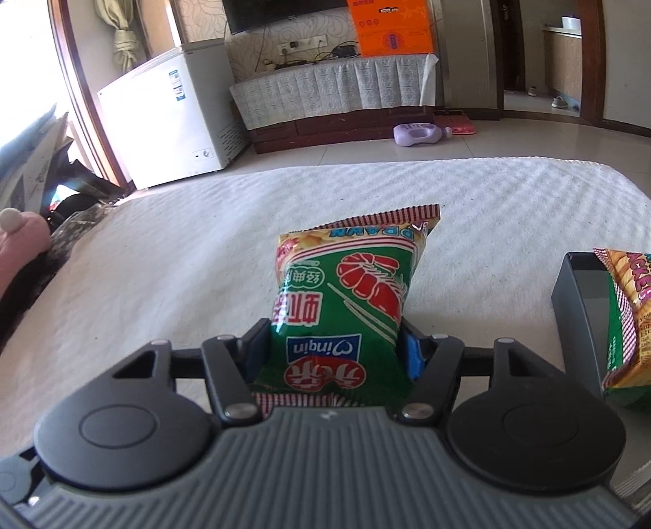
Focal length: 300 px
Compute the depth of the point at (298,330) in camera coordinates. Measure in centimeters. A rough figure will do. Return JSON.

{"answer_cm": 11}

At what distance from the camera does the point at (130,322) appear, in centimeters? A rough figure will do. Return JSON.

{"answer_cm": 24}

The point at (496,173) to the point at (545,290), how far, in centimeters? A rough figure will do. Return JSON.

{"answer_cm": 19}

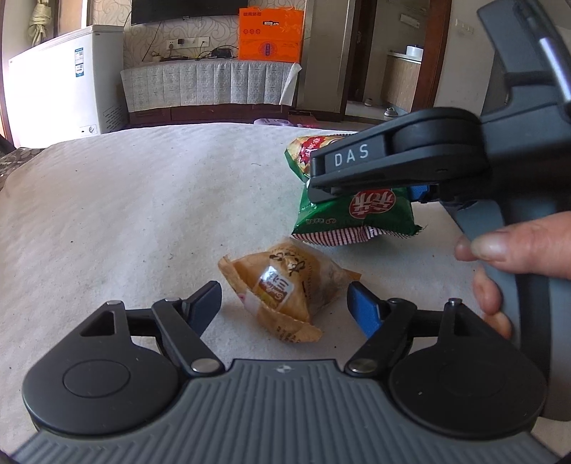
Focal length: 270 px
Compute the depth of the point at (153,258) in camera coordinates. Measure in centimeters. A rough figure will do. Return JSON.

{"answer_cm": 18}

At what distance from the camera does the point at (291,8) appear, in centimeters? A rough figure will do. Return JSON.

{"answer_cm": 126}

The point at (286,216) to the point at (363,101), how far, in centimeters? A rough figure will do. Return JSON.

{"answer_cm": 357}

